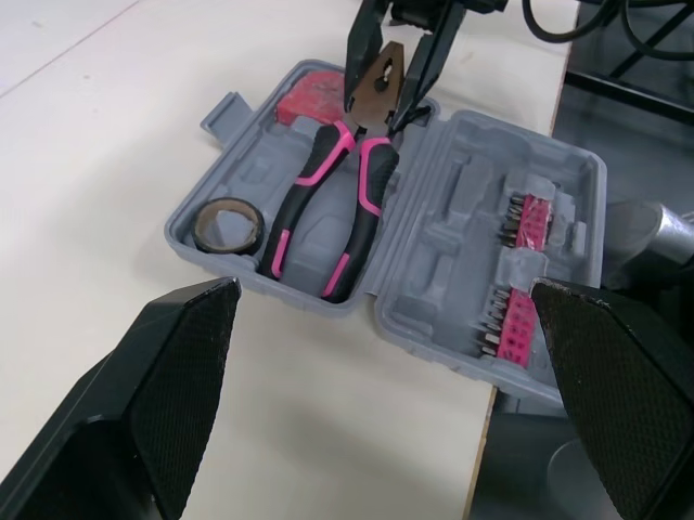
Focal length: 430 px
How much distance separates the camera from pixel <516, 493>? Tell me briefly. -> 0.285 meters.
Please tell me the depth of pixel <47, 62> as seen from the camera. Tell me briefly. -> About 0.344 meters from the camera.
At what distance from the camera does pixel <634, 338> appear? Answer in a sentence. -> The depth is 0.067 meters.
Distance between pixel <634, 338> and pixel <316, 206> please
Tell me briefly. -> About 0.222 meters apart.
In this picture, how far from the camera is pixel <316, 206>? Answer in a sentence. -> The camera is 0.273 meters from pixel <316, 206>.
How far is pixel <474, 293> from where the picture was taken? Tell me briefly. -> Close to 0.252 meters.
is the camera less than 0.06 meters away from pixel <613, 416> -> No
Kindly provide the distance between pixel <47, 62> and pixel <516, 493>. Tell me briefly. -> approx 0.485 meters
